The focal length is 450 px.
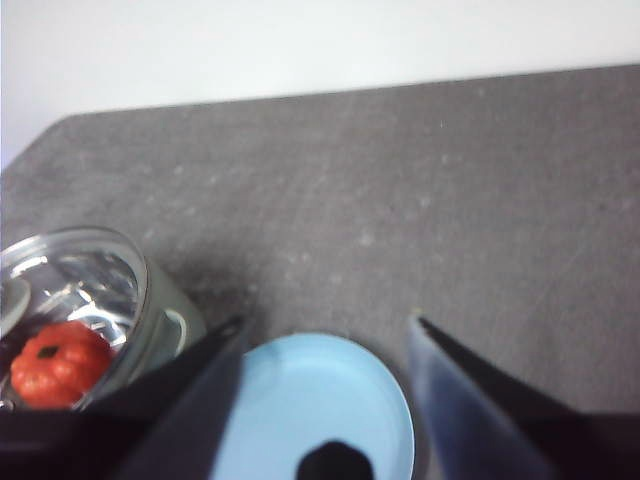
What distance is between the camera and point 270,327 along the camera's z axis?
0.481 meters

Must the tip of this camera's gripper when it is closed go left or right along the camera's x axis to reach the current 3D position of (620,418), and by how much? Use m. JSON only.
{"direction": "right", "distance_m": 0.037}

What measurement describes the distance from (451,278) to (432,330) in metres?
0.363

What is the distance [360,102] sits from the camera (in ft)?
2.388

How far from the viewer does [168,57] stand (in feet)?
2.674

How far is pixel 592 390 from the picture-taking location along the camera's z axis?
36.4 cm

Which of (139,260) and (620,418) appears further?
(139,260)

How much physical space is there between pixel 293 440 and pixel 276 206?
309mm

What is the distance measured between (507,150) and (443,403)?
1.727 feet

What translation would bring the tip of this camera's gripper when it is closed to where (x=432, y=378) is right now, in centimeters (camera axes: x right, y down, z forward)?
(2.5, 0.8, -2.5)

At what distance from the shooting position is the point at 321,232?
55.6 centimetres

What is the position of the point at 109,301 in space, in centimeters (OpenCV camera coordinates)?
(-22.9, 6.6, 47.5)

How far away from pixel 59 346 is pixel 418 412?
12.51 inches

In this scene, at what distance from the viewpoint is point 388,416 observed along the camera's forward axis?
38.5 cm

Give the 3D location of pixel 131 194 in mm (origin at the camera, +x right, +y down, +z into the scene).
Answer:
(-309, -70, 712)

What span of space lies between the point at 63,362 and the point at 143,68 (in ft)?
2.080

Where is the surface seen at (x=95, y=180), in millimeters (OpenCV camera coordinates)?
(-394, -99, 769)

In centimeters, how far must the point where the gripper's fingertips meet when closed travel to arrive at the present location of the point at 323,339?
30.2

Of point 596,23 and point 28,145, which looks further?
point 28,145

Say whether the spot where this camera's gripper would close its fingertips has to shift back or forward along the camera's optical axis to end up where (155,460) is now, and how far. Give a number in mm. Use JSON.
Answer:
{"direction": "back", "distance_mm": 58}

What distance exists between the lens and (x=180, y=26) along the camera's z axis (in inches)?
29.99

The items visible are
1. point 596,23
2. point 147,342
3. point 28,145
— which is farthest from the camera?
point 28,145

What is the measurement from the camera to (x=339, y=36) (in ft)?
2.324

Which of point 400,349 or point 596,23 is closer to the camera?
point 400,349

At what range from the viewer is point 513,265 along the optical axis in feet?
1.498

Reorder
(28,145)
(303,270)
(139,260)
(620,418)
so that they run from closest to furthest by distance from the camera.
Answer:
(620,418) < (139,260) < (303,270) < (28,145)

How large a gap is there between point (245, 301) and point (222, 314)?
0.029 metres
